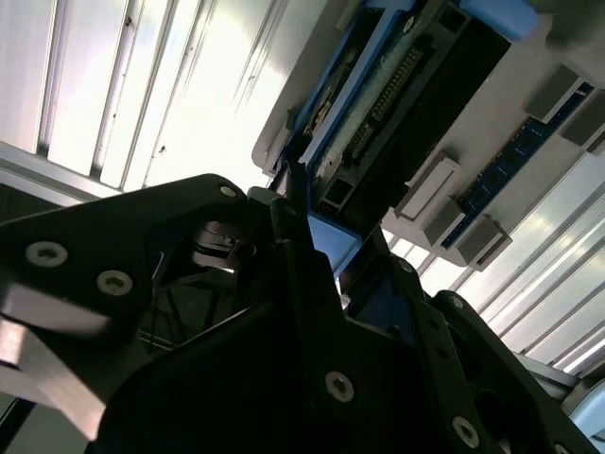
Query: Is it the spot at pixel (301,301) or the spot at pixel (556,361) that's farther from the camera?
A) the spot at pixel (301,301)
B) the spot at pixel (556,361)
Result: B)
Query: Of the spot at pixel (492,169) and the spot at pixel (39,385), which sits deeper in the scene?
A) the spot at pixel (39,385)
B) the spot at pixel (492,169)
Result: B)
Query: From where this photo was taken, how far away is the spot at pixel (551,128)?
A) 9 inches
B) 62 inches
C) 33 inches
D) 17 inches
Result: A)
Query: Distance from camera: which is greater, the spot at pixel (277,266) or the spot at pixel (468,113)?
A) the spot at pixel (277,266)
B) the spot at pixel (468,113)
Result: B)
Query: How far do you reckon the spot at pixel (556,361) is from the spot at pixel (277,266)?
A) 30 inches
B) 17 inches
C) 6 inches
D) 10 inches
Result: B)
